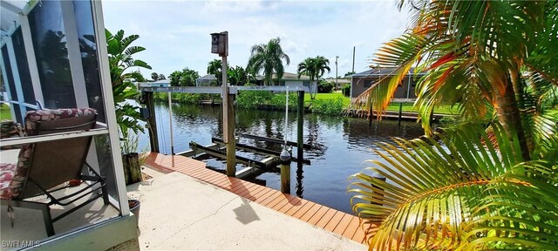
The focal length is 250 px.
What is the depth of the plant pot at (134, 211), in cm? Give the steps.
Edge pixels: (132, 198), (138, 224)
Physical size ~ 30.7 cm
Apparent size = sqrt((138 - 132)**2 + (224 - 198)**2) = 27 px
Distance = focal length * physical size / apparent size = 250 * 30.7 / 27 = 284.3 cm
